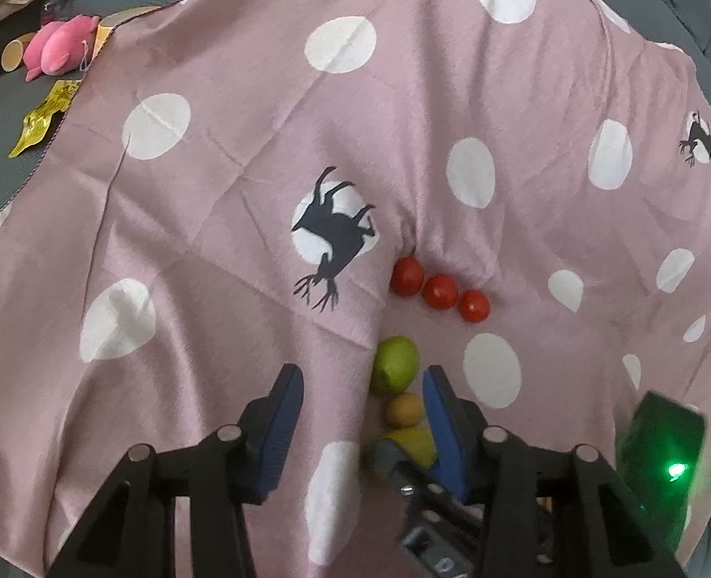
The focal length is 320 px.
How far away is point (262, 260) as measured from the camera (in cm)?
22.0

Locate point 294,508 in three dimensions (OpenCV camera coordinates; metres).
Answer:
(-0.036, 0.125, 0.148)

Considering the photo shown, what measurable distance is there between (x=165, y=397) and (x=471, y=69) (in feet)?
1.14

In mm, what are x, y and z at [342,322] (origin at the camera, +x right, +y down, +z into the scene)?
(-8, 21, 196)

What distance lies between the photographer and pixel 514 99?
233mm

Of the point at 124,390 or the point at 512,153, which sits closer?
the point at 124,390

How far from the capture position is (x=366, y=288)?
203mm

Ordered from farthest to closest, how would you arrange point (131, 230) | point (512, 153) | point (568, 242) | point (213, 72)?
point (568, 242)
point (512, 153)
point (213, 72)
point (131, 230)

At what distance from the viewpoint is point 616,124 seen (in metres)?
0.20

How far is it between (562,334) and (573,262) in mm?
95

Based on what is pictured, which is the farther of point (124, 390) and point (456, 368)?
point (456, 368)

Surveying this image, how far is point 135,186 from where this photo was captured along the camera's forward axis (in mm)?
206

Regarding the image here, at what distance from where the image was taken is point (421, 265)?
0.832 feet

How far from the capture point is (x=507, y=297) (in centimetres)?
27.1

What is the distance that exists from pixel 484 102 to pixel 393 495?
329 millimetres

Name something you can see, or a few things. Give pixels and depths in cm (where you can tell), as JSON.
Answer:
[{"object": "tomatoes", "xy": [440, 290], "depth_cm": 24.8}, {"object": "pink plush toy", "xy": [58, 47]}, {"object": "column", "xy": [396, 371], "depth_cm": 18.7}, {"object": "yellow packet", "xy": [45, 114]}]

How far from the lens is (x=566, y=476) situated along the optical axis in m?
0.06

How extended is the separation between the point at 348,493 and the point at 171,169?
0.871 feet
